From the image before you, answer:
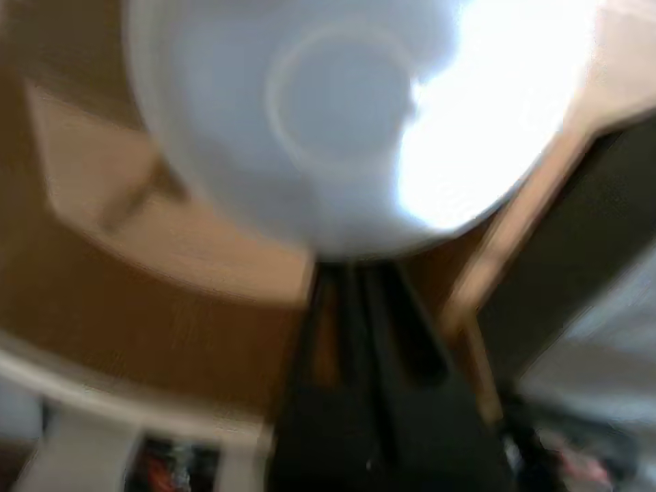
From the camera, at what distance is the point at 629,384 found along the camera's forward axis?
0.479 m

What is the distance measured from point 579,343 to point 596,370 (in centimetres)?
4.5

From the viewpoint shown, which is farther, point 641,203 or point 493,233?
point 641,203

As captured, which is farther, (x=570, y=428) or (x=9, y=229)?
(x=570, y=428)

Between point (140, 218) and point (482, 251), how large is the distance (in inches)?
8.59

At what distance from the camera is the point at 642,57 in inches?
4.89

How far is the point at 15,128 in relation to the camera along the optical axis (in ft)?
0.764

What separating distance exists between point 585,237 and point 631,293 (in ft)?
0.437

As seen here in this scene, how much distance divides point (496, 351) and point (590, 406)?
0.216 metres

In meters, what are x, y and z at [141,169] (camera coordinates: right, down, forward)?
(-0.119, -0.048, 0.271)

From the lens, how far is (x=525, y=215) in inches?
8.05

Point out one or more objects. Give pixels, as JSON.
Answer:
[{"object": "white bowl", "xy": [328, 124]}]

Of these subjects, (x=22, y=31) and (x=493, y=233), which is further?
(x=493, y=233)

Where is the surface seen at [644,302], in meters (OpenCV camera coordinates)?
(0.341, 0.061, 0.492)

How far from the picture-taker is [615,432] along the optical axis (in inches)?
16.43

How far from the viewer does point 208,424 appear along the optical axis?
9.99 inches

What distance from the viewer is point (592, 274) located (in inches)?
23.04

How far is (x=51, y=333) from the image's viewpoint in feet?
0.813
